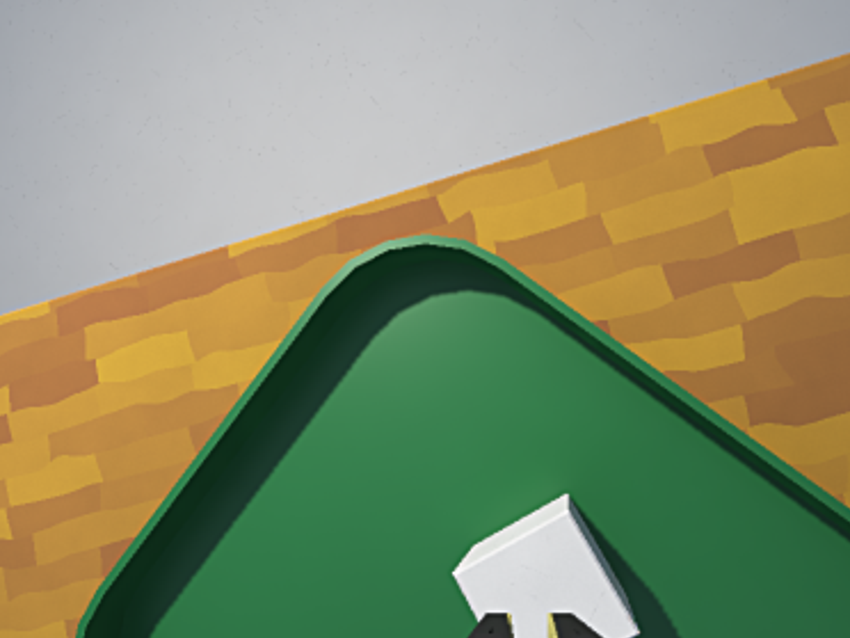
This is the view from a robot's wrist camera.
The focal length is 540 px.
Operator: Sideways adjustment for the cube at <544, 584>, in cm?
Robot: right by 1.2 cm
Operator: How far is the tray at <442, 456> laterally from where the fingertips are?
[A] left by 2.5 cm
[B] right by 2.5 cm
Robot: [A]
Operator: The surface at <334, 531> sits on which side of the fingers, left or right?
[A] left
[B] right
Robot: [A]
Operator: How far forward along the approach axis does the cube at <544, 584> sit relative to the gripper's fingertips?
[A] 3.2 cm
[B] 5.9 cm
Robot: [B]
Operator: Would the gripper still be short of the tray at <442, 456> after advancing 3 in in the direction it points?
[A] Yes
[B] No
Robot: [A]
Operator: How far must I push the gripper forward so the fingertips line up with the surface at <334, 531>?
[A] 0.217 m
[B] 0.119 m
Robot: [B]
